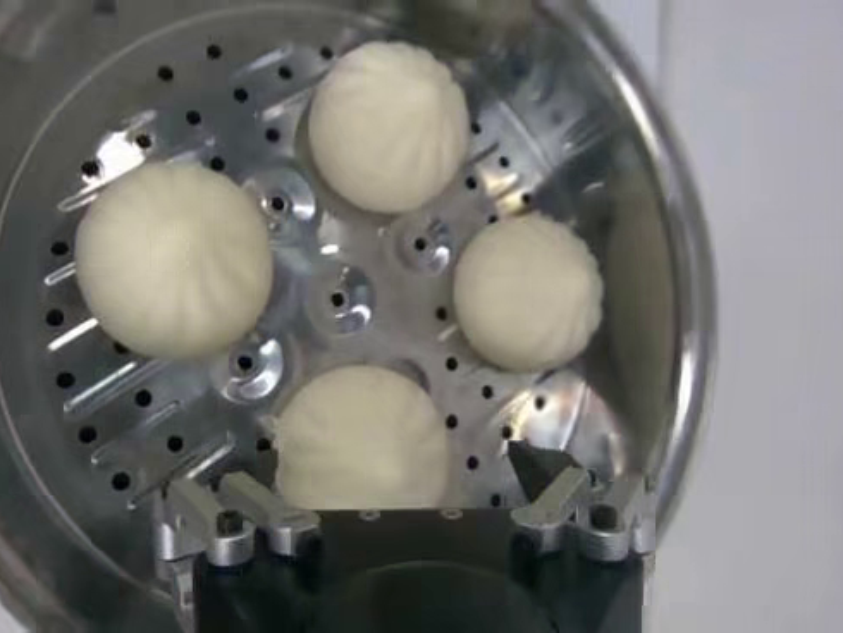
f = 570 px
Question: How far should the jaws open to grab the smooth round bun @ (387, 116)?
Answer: Around 0.067m, I'd say.

